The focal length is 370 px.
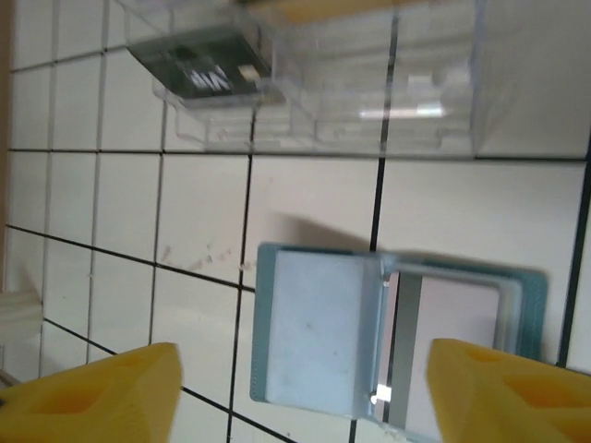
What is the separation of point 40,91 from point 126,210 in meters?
0.223

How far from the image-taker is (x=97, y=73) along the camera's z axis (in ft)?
1.216

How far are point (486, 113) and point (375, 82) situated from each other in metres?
0.065

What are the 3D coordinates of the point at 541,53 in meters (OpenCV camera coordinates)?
(0.120, -0.084, 0.176)

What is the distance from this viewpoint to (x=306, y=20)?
18.0 centimetres

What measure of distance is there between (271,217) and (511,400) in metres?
0.209

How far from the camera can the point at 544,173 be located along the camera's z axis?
176 mm

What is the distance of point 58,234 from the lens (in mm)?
413

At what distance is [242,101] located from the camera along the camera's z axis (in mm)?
235

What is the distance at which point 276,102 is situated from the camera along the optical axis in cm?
23.0

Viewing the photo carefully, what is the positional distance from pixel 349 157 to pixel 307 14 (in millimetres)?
86

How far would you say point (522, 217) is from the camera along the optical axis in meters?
0.181

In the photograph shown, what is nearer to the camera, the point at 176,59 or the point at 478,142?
the point at 478,142

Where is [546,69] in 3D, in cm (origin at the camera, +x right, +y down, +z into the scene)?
(12.2, -7.5, 17.5)

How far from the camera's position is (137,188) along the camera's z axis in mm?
338

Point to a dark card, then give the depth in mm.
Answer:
(199,60), 210 mm

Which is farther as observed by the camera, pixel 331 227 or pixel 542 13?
pixel 331 227

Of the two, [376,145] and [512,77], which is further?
[376,145]
